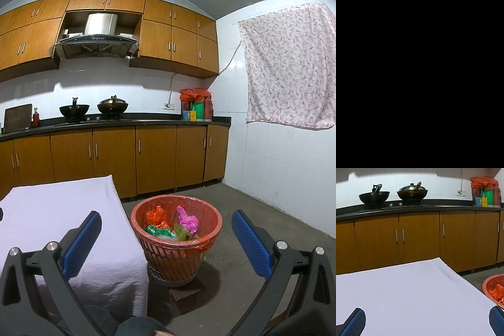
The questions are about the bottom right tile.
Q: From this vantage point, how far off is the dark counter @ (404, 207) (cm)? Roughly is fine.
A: Approx. 119 cm.
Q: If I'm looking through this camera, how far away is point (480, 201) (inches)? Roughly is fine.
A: Approx. 71 in.
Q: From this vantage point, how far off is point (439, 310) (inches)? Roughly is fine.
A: Approx. 15 in.
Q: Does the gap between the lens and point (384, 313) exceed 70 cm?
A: No.
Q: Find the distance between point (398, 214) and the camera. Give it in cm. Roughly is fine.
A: Approx. 119 cm.
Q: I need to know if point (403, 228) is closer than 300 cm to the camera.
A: Yes.
